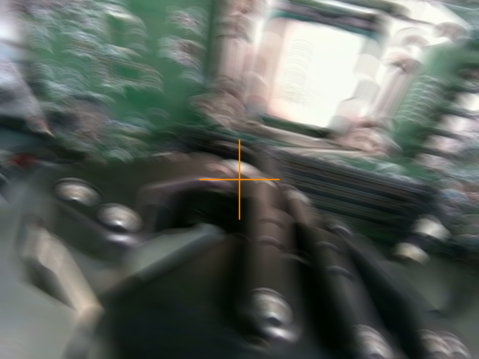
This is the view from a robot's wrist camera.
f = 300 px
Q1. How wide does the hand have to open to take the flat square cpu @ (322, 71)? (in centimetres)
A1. 4.3 centimeters

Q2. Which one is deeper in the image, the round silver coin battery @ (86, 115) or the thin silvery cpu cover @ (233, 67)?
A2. the round silver coin battery

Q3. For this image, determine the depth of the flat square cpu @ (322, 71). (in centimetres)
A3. 12.6 centimeters

